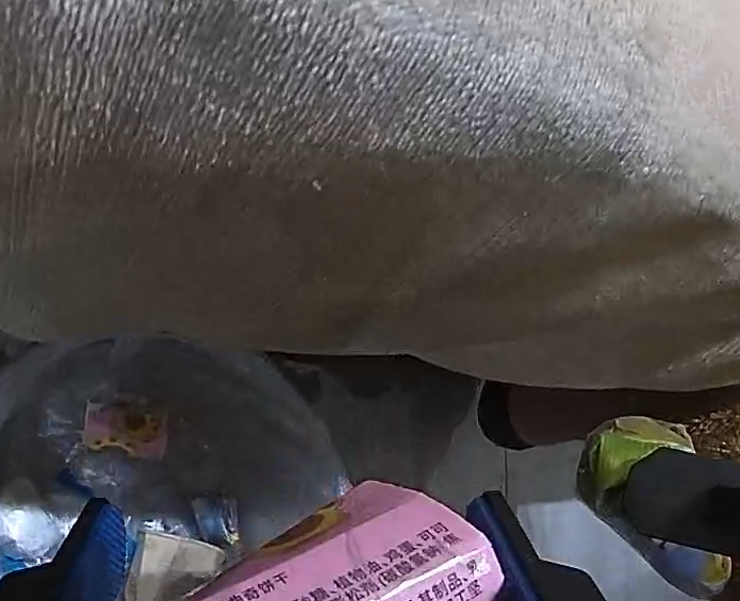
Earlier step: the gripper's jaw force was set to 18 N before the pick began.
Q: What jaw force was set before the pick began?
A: 18 N
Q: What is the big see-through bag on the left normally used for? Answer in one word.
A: Carrying
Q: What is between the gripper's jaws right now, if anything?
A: A pink package with Chinese text is between the gripper's jaws.
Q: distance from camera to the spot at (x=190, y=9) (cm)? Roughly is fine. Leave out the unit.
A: 8
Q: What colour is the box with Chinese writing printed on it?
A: The box is pink.
